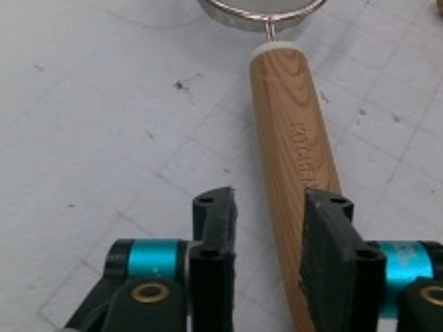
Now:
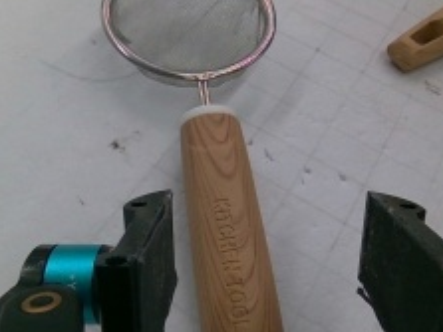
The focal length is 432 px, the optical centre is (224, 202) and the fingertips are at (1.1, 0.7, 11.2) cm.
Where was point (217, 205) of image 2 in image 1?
[293, 129]
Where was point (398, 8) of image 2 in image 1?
out of view
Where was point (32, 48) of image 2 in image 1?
out of view
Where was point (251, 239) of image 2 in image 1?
[325, 162]
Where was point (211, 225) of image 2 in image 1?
[288, 147]
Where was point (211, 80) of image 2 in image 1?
[276, 23]
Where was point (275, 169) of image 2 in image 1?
[331, 110]
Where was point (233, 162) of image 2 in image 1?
[306, 92]
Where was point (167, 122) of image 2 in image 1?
[229, 65]
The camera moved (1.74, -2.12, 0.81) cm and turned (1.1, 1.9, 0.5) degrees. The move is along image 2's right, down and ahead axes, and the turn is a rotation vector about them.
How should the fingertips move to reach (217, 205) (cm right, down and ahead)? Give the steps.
Match in image 1: (293, 129)
Lens distortion: small
Without the rotation = (293, 129) rotated by (-1.1, -1.9, -0.5) degrees = (278, 137)
Disparity in y = 137 − 205 = -68 px
Pixels from centre = 137 − 202 = -65 px
Depth = (focal length × move down − pixels from centre × move ahead) ÷ disparity = (432 × (-2.12) − (-65) × 0.81) ÷ (-68) = (-915.84 − (-52.65)) ÷ (-68) = -863.19 ÷ (-68) = 12.7 cm
Right of the camera = (x − centre x) × depth ÷ focal length = (217 − 224) × 12.7 ÷ 432 = -0.2 cm
Down from the camera = (y − centre y) × depth ÷ focal length = (205 − 202) × 12.7 ÷ 432 = 0.1 cm
From the fingertips = (right, down, depth) − fingertips = (-0.2, 0.1, 12.7) − (1.1, 0.7, 11.2) = (-1.3, -0.6, 1.5) cm
Would the fingertips close on that exact spot? no
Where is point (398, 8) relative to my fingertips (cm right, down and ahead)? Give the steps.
Match in image 1: out of view, so can't triangulate
Depth ≈ 22.7 cm
Right of the camera = (x − centre x) × depth ÷ focal length = (398 − 224) × 22.7 ÷ 432 = 9.1 cm
Down from the camera = (y − centre y) × depth ÷ focal length = (8 − 202) × 22.7 ÷ 432 = -10.2 cm
From the fingertips = (right, down, depth) − fingertips = (9.1, -10.2, 22.7) − (1.1, 0.7, 11.2) = (8.0, -10.9, 11.5) cm
Would the fingertips close on that exact spot? no
